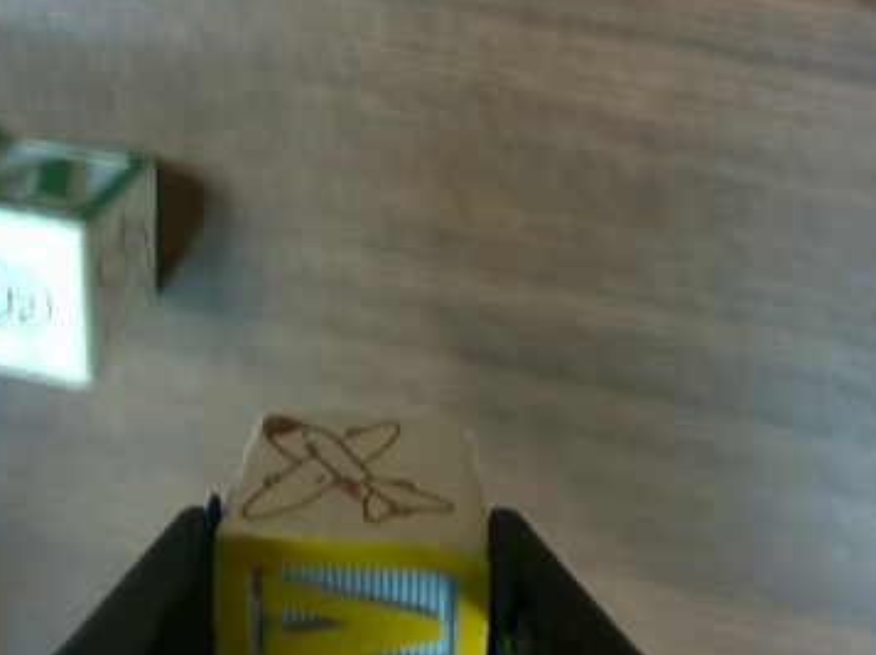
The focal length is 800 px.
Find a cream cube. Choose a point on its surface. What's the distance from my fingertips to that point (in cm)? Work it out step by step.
Where the fingertips would meet: at (351, 547), depth ≈ 9.5 cm
Cream cube: at (30, 229), depth ≈ 11.9 cm
Forward = object depth - fingertip depth = 11.9 - 9.5 = 2.4 cm
Right of the fingertips ≈ -4.8 cm
Down from the fingertips ≈ -3.9 cm
Distance = √(forward² + right² + down²) = √(2.4² + (-4.8)² + (-3.9)²) = 6.6 cm
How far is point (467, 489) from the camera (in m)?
0.09
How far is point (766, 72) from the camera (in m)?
0.12
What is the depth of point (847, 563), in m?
0.16
